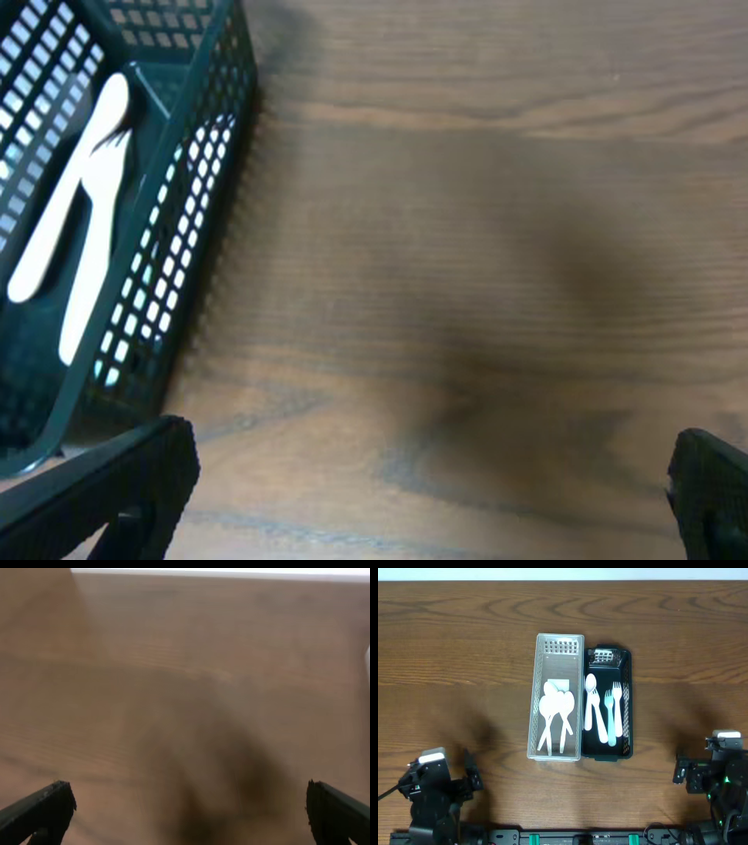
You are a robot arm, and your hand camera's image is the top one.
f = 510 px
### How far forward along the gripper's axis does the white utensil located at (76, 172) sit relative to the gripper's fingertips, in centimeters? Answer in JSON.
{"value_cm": 23.9}

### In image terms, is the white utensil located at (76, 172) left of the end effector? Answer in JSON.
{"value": true}

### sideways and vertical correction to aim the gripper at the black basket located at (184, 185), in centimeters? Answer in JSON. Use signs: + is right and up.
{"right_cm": -12.6, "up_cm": 0.7}

